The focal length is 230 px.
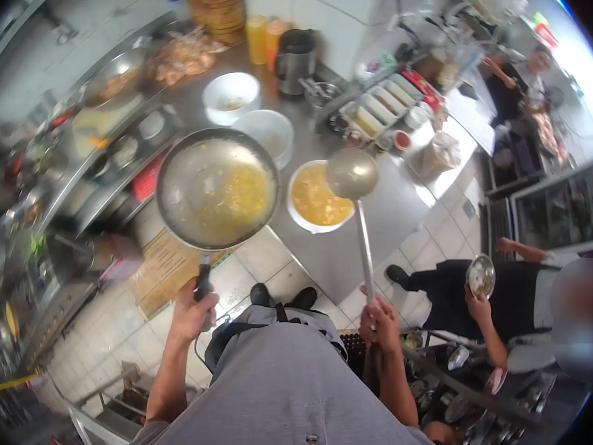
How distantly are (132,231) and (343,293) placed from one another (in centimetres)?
146.1

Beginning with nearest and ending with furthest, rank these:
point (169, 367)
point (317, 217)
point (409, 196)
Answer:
point (169, 367) → point (317, 217) → point (409, 196)

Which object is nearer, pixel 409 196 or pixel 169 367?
pixel 169 367

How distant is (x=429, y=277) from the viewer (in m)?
1.274

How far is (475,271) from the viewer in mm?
627

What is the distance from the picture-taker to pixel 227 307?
1417 mm

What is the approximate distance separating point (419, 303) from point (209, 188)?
1.698 metres

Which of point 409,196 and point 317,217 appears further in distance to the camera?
point 409,196

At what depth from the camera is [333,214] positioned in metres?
0.600

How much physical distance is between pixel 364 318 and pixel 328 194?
32.8 centimetres

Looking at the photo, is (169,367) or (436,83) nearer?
(169,367)

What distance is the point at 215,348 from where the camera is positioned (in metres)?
0.504

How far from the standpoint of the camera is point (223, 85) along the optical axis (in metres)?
0.670

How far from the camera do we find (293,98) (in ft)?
2.389

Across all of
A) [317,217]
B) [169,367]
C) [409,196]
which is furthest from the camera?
[409,196]

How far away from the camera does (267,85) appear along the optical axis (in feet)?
2.773

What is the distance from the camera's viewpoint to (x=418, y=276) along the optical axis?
1.328 m

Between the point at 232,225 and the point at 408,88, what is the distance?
796mm

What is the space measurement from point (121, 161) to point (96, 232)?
557 mm

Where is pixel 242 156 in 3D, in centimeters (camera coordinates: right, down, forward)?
(-13.7, -16.9, 55.3)

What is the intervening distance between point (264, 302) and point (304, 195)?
1.042m

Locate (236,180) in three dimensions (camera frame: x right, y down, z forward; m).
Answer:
(-0.152, -0.107, 0.563)

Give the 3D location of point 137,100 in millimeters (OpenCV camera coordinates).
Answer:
(-670, -522, 690)
